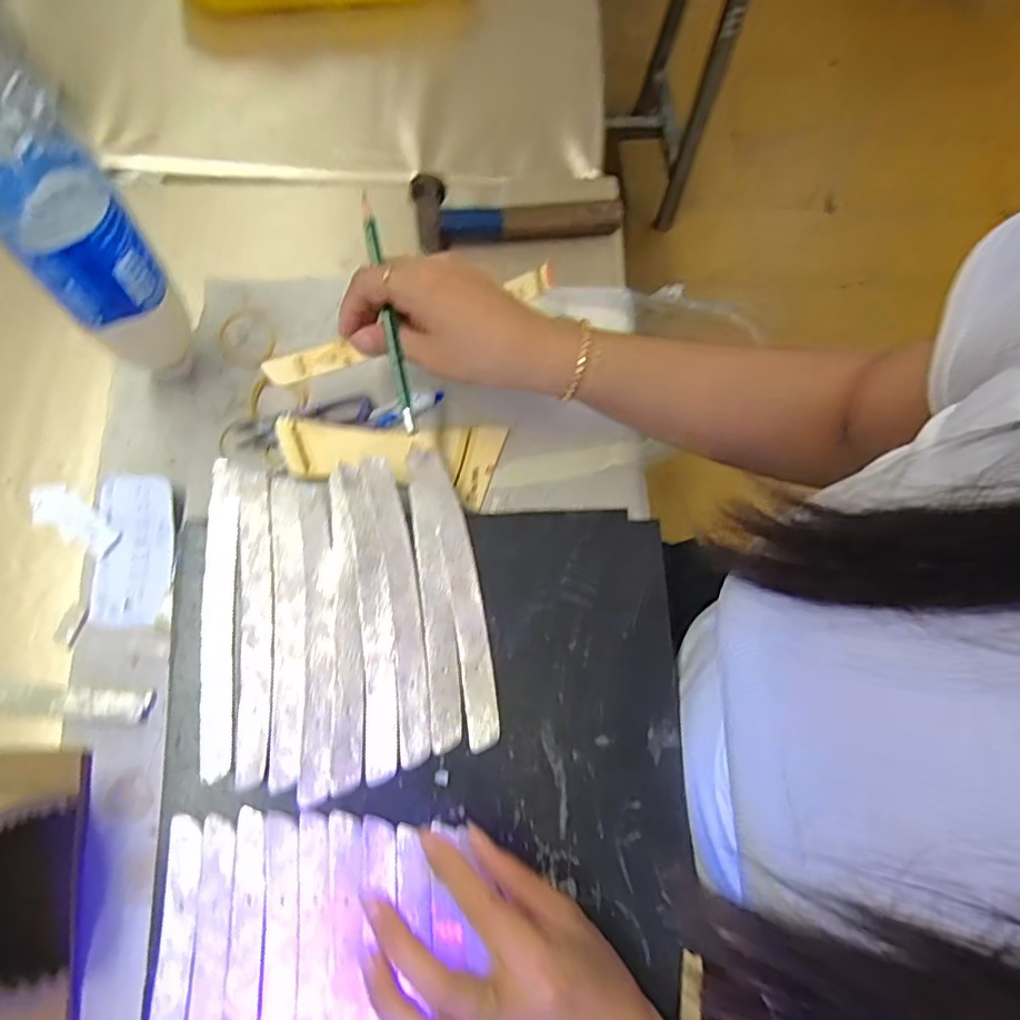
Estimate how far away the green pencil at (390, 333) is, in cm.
38.8
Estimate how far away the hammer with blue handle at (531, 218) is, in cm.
48.6
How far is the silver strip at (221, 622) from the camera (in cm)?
38.2
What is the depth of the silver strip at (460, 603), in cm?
38.3
